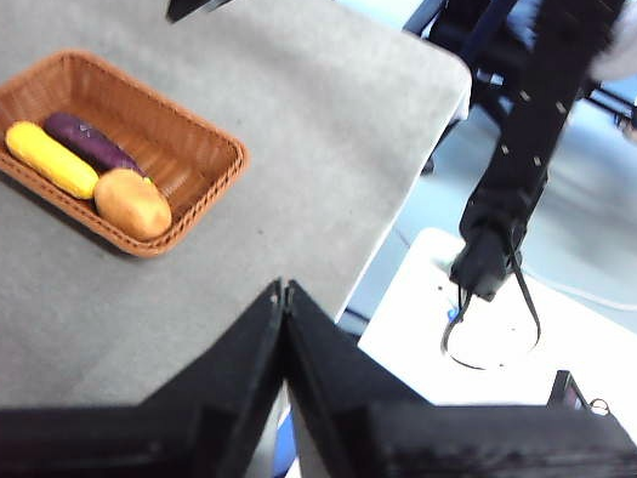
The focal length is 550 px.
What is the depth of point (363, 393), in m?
0.081
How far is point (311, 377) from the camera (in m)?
0.086
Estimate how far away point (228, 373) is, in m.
0.087
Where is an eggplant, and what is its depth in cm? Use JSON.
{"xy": [86, 141], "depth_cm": 61.4}
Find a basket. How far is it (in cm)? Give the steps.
Pixel: (189, 157)
Opposite edges: (5, 83), (205, 211)
Size in pixels = √((205 − 5)² + (211 − 83)²) = 237 px
Real size ≈ 27.8 cm
Distance = focal length × real size ÷ size in pixels = 550 × 27.8 ÷ 237 = 64.5 cm
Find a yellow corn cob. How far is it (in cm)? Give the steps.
Pixel: (27, 141)
Opposite edges: (10, 128), (92, 192)
Size in pixels = √((92 − 10)² + (192 − 128)²) = 104 px
Real size ≈ 11.1 cm
Distance = focal length × real size ÷ size in pixels = 550 × 11.1 ÷ 104 = 58.7 cm
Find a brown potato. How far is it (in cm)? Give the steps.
Pixel: (130, 201)
Opposite edges: (100, 180), (168, 227)
Size in pixels = √((168 − 100)² + (227 − 180)²) = 83 px
Real size ≈ 8.8 cm
Distance = focal length × real size ÷ size in pixels = 550 × 8.8 ÷ 83 = 58.3 cm
